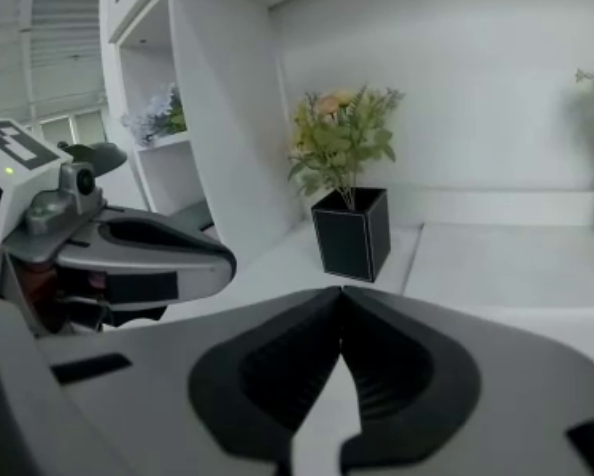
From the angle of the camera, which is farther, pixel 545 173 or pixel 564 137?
pixel 545 173

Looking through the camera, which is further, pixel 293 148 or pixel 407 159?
pixel 293 148

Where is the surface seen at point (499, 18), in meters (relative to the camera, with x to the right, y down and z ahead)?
(0.305, -0.323, 0.181)

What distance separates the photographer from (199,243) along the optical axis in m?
0.167

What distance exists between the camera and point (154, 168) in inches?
21.22

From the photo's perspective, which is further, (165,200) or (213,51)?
(165,200)

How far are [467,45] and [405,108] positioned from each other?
15.6 centimetres

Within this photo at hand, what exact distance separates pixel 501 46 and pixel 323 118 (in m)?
0.325

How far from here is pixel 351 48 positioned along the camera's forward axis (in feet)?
1.128

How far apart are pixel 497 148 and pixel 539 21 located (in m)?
0.230

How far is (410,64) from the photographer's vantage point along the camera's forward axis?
0.304m

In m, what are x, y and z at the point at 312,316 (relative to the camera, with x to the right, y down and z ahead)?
(0.005, 0.030, 0.094)

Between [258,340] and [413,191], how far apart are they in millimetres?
431

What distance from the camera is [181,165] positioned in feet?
1.938

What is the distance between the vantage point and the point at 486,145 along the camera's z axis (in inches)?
12.04

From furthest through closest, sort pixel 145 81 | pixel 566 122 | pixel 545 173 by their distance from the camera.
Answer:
pixel 145 81
pixel 545 173
pixel 566 122

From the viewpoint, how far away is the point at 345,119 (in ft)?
1.168

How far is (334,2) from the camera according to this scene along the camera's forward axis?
1.010 feet

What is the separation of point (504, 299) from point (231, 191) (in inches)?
17.28

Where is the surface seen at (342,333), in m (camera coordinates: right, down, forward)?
(0.020, 0.047, 0.115)

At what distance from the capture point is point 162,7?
0.901ft

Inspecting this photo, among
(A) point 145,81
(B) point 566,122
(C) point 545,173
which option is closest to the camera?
(B) point 566,122

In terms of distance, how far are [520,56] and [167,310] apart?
0.706 m
